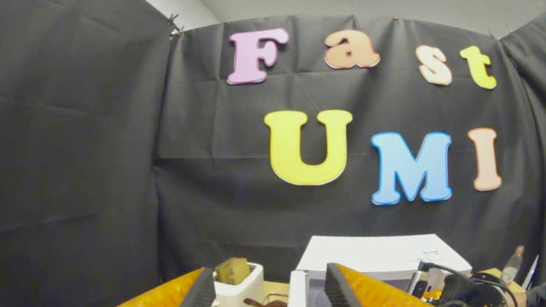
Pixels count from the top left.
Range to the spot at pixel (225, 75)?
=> Around 1070 mm.
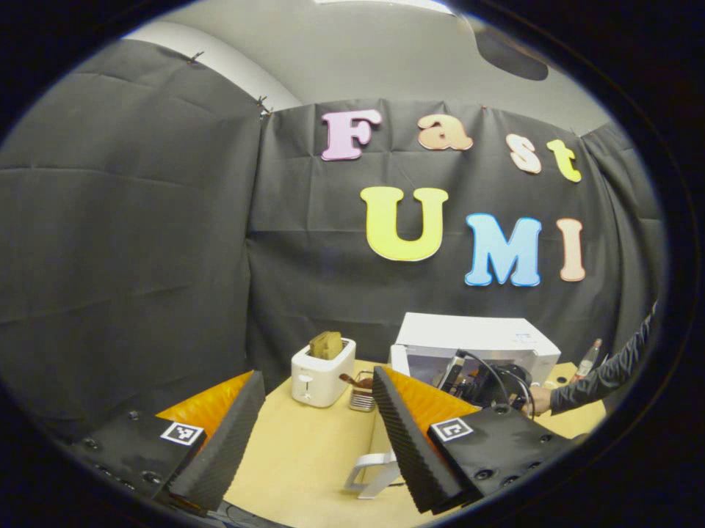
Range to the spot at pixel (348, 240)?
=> Around 923 mm.
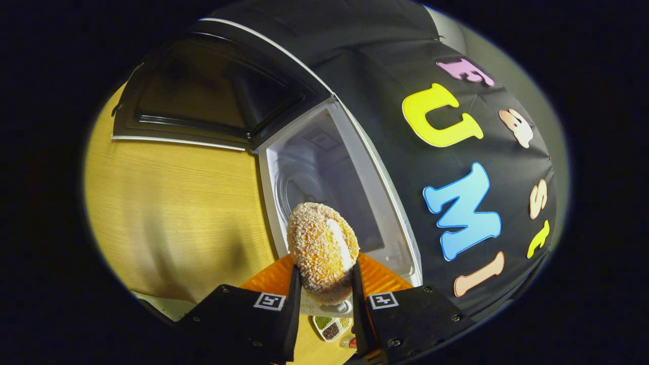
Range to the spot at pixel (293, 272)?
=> Around 100 mm.
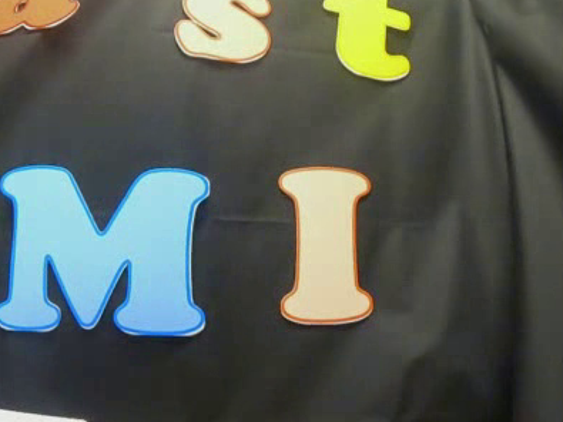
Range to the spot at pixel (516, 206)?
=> Around 749 mm.
